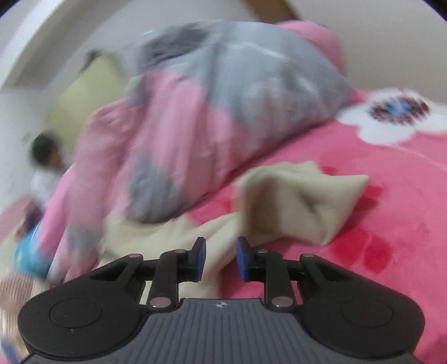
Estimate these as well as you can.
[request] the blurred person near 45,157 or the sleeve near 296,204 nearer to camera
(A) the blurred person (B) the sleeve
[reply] B
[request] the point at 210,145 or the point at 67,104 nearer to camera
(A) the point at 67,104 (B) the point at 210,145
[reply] B
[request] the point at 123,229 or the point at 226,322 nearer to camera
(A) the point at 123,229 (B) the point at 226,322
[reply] B
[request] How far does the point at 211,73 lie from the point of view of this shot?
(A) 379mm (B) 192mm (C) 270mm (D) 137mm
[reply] A
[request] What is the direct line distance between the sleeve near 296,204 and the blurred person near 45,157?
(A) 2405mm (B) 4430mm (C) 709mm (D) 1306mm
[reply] D
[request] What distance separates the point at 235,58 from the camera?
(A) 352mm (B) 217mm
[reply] A
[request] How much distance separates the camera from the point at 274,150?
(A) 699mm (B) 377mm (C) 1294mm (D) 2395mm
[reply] B
